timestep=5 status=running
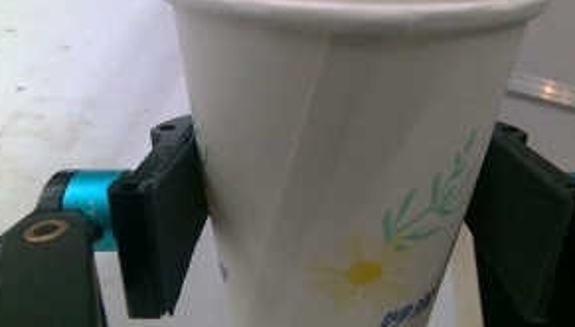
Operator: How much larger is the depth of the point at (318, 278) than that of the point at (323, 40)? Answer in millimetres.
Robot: 24
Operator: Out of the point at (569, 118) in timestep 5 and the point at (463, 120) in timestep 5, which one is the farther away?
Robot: point at (569, 118) in timestep 5
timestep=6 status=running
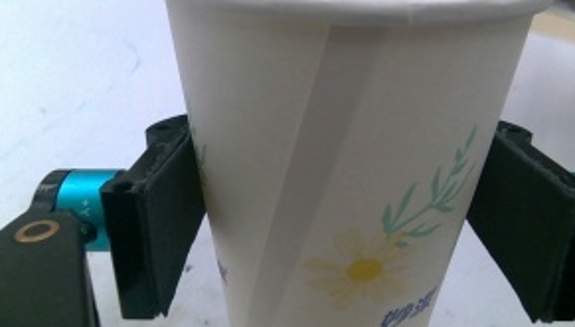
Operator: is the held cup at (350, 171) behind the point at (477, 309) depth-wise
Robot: no
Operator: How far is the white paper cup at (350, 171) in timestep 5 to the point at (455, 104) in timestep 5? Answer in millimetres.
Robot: 18
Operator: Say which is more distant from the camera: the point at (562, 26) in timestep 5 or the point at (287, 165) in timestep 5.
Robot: point at (562, 26) in timestep 5
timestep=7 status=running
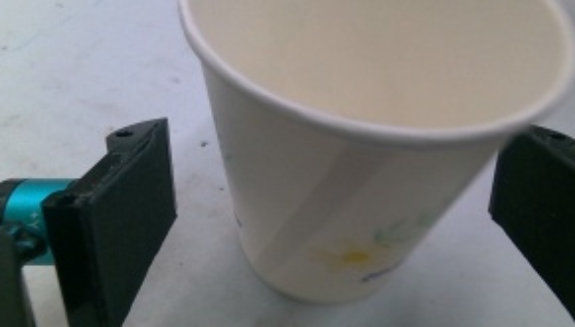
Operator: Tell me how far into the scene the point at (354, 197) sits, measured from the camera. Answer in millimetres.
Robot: 76
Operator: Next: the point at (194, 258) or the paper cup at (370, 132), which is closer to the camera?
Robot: paper cup at (370, 132)
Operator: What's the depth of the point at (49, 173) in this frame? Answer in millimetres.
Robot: 146
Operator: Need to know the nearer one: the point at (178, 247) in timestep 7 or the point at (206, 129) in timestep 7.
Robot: point at (178, 247) in timestep 7
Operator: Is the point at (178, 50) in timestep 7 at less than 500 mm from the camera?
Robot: yes
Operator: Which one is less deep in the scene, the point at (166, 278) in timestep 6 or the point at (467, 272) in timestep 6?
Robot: point at (166, 278) in timestep 6
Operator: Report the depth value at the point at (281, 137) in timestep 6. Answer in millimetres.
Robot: 65
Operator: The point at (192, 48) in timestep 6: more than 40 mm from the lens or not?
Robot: yes
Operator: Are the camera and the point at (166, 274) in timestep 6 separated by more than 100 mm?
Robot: no
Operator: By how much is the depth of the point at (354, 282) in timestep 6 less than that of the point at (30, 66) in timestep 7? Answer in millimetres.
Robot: 101
